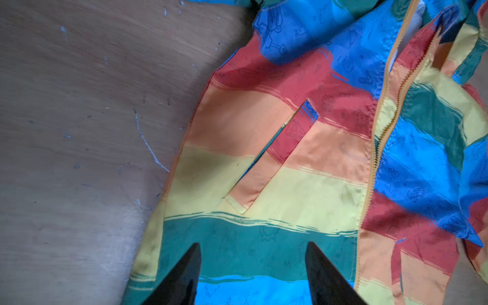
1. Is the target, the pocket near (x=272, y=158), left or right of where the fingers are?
Right.
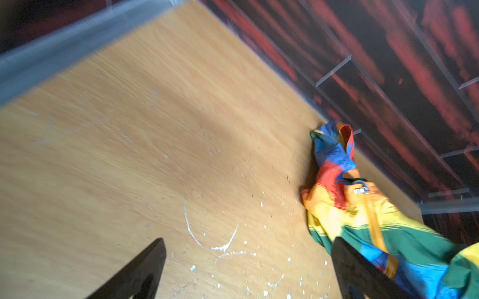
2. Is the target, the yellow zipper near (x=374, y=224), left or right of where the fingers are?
Right.
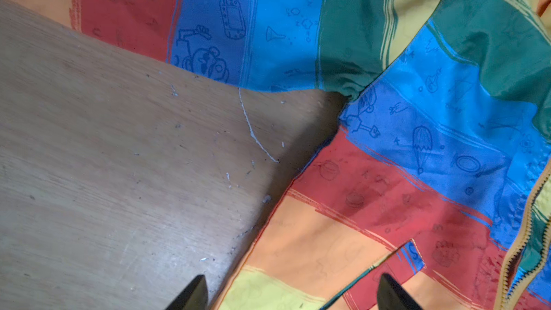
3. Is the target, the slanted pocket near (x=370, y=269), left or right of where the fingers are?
Right.
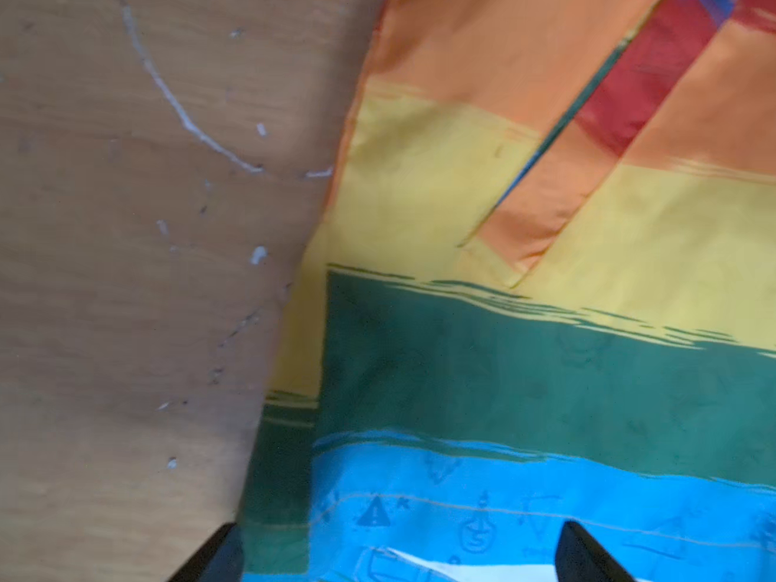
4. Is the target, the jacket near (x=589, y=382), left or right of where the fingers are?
Right.
